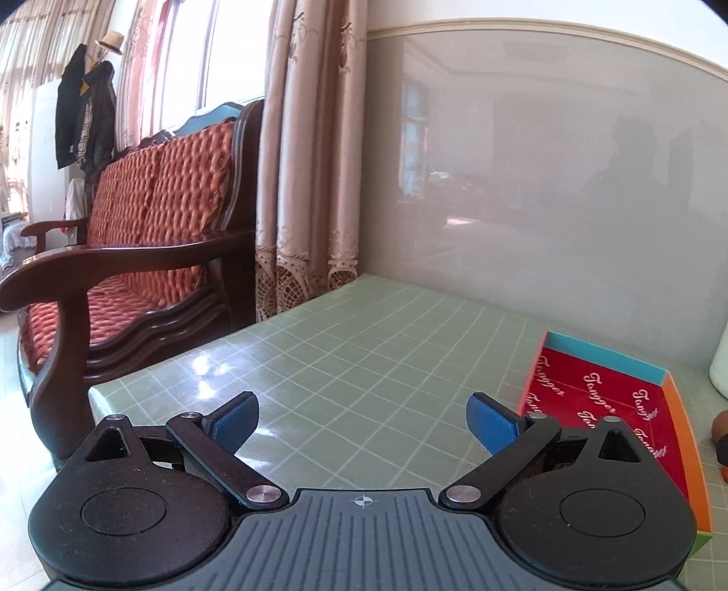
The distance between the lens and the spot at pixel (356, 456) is 235 mm.
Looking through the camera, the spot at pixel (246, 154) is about 654 mm away.
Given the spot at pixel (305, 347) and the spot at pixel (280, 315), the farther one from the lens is the spot at pixel (280, 315).
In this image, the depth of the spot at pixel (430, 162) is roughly 573 mm.
